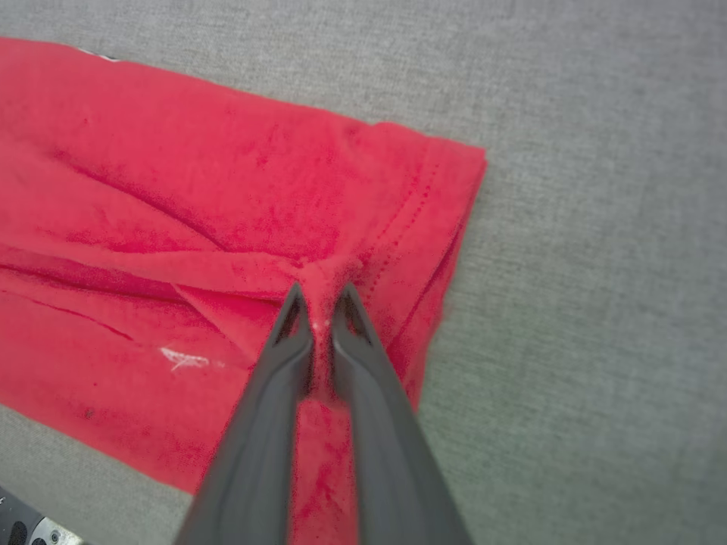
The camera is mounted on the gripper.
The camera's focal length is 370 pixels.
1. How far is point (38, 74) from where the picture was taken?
approx. 13.5cm
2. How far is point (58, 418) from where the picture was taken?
approx. 13.4cm
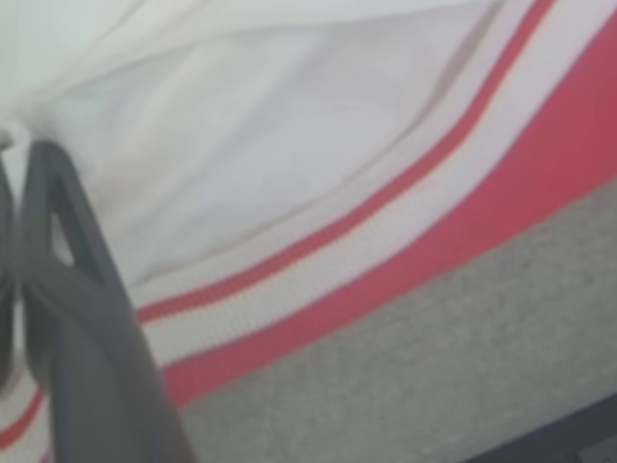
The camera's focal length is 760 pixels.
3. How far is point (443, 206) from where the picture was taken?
approx. 14.4cm
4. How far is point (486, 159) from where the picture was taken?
approx. 14.5cm
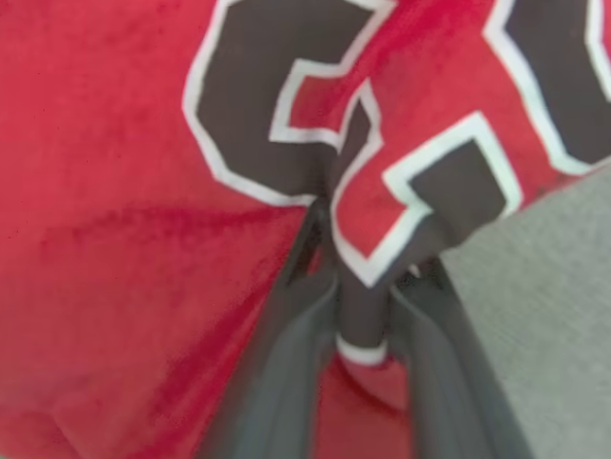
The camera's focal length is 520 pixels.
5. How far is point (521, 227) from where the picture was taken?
approx. 17.6cm
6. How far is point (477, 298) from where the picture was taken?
approx. 17.5cm
